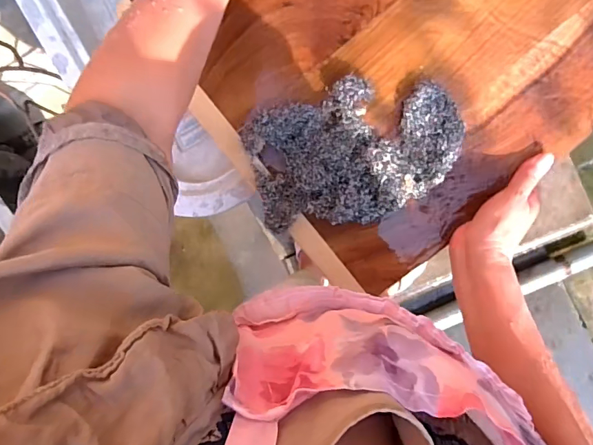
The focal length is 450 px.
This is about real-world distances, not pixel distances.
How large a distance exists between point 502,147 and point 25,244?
41.3 centimetres

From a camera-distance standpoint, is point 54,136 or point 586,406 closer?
point 54,136

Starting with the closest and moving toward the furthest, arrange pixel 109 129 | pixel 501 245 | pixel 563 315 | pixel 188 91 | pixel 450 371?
pixel 450 371 < pixel 109 129 < pixel 188 91 < pixel 501 245 < pixel 563 315

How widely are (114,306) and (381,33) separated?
0.37 metres

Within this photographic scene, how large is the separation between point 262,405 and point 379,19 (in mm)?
376

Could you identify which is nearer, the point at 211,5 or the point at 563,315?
the point at 211,5

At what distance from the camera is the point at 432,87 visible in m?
0.43

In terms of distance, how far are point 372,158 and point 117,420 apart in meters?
0.33

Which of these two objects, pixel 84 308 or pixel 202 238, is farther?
pixel 202 238

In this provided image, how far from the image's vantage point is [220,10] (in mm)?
353

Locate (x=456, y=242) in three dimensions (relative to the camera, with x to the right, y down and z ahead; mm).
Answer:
(157, 20, 438)

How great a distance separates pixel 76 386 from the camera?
0.514ft

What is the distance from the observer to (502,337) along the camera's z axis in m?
0.39

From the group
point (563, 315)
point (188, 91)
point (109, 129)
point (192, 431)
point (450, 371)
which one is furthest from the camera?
point (563, 315)

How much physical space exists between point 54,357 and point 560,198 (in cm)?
125.8

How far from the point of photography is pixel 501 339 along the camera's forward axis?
1.271ft

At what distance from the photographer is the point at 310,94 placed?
17.80 inches

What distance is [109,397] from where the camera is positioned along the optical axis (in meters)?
0.16

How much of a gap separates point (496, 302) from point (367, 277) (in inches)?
5.02

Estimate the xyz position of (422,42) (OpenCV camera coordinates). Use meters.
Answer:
(0.123, -0.175, 0.437)

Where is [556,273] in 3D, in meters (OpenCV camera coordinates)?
(0.704, 0.137, 1.214)

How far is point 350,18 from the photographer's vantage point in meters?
0.44

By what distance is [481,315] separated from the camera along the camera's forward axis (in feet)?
1.32
